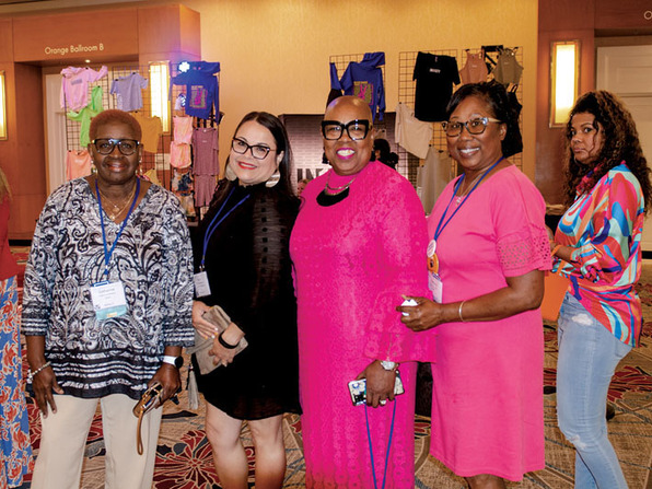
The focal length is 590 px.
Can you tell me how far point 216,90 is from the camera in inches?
343

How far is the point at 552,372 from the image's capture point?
461cm

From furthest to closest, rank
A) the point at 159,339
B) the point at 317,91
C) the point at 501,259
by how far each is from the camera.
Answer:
the point at 317,91, the point at 159,339, the point at 501,259

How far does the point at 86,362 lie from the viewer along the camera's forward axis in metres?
1.96

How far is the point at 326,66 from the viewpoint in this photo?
1055cm

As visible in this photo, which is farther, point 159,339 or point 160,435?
point 160,435

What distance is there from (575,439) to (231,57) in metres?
10.0

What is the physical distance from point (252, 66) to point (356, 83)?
11.5 ft

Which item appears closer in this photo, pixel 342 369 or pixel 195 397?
pixel 342 369

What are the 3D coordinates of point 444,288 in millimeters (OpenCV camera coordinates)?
(373, 137, 1863)

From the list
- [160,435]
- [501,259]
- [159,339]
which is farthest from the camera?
[160,435]

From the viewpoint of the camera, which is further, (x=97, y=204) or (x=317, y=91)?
(x=317, y=91)

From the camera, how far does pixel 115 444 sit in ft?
6.81

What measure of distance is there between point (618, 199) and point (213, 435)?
68.0 inches

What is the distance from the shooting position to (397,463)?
2003mm

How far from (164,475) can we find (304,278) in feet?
5.32

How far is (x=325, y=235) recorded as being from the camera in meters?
1.99

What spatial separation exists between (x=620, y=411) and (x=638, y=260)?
2.03 meters

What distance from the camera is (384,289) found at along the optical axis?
6.30 feet

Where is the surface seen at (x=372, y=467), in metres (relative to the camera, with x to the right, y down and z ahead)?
(0.16, 0.76, 2.02)

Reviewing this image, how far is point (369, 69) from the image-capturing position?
313 inches

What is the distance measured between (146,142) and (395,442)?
26.7ft

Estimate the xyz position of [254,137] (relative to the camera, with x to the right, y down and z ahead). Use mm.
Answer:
(-262, -392, 2168)
